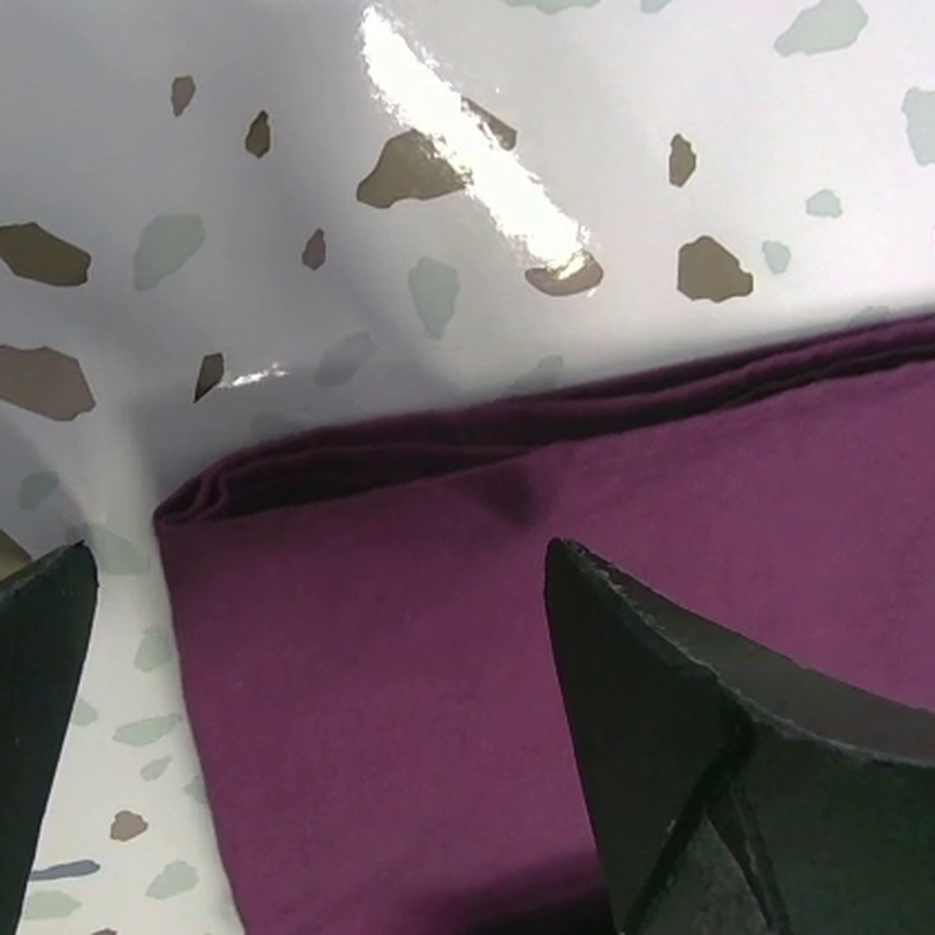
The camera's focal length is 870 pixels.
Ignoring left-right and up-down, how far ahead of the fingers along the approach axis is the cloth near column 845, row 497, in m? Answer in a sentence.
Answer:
The along-axis distance from the fingertips to the cloth near column 845, row 497 works out to 0.033m.
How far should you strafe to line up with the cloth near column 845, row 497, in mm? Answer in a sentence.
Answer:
For the fingers to line up with the cloth near column 845, row 497, the hand should shift 116mm right.
